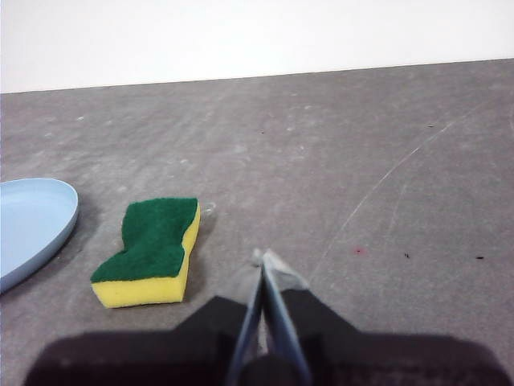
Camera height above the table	0.216 m.
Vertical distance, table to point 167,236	0.032 m.
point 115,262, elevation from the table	0.030 m.
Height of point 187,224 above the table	0.027 m.
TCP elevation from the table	0.122 m.
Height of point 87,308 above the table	0.000 m.
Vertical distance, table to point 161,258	0.031 m.
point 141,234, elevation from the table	0.032 m.
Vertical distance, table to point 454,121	0.000 m.
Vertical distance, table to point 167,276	0.028 m.
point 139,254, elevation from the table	0.032 m.
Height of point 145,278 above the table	0.028 m.
